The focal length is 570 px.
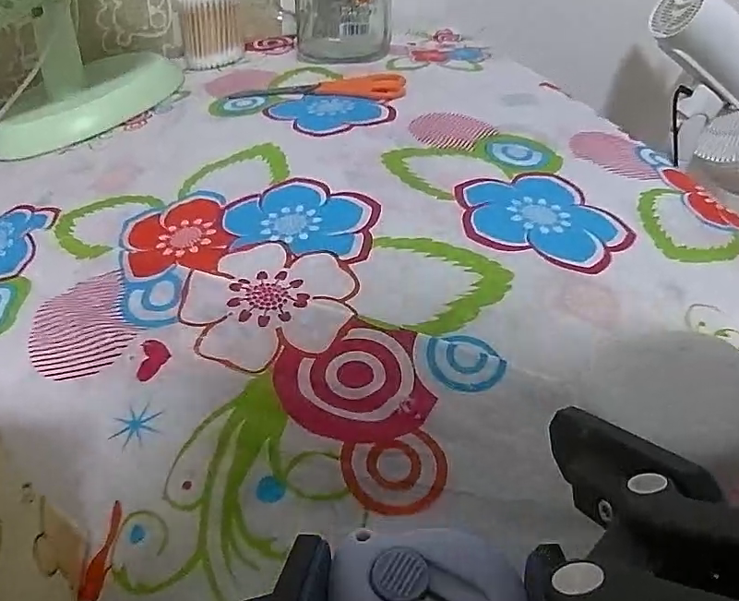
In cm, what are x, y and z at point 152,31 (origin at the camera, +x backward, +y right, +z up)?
(-49.0, -21.5, 27.3)

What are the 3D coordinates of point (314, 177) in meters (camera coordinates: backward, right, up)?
(-0.284, -0.028, 0.063)

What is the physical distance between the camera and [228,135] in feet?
1.10

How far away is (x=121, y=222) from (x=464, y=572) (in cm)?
23.8

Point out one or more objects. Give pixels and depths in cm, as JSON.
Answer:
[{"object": "cotton swab tub", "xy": [209, 25], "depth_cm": 43.9}, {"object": "flowered tablecloth", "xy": [324, 205], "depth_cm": 26.3}]

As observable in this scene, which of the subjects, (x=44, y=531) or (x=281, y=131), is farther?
(x=281, y=131)

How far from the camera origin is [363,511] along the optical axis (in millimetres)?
145

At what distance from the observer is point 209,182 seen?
11.37 inches

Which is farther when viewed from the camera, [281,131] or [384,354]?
[281,131]

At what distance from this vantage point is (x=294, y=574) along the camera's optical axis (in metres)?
0.10

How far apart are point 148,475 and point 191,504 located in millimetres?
18

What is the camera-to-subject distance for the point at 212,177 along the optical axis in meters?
0.29

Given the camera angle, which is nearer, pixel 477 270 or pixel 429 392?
pixel 429 392

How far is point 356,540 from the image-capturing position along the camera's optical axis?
0.374 ft

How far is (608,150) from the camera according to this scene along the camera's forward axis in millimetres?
316

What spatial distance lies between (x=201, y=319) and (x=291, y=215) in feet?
0.24

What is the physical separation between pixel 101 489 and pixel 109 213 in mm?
170

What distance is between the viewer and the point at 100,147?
34.8cm
